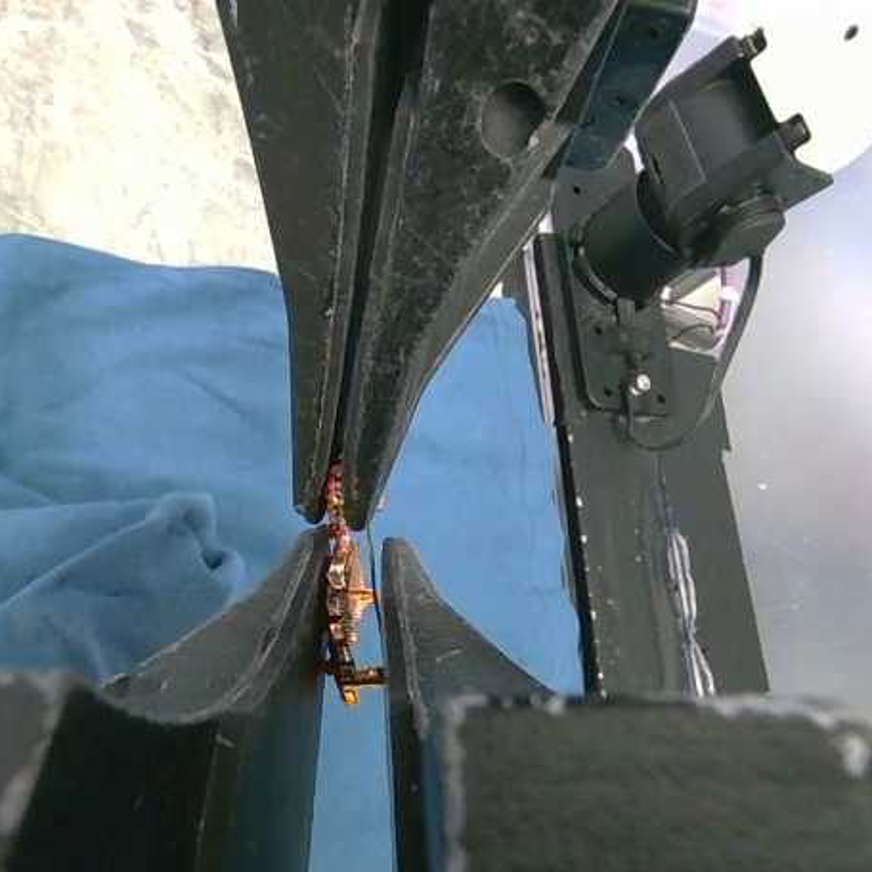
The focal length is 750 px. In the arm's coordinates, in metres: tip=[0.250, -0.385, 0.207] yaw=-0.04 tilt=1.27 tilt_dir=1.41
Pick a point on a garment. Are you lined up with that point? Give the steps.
Garment: pixel (43, 421)
Where the gripper would land if lowered vertically: (213, 655)
Offset right in the picture ≈ -0.081 m
Offset up in the picture ≈ 0.090 m
Picture right, in the arm's axes = (cos(yaw), sin(yaw)) = (cos(-0.04), sin(-0.04)) = (0.999, -0.040)
Picture up, in the arm's axes = (-sin(yaw), cos(yaw)) = (0.040, 0.999)
Move = offset right × picture right + offset up × picture up = -0.081 × (0.999, -0.040) + 0.090 × (0.040, 0.999) = (-0.077, 0.093) m
Target = tip + move = (0.250, -0.385) + (-0.077, 0.093) = (0.173, -0.292) m
Length of the move = √((-0.077)² + 0.093²) = 0.121 m
Lined up (within 0.02 m)? 0.121 ≥ 0.02, so no
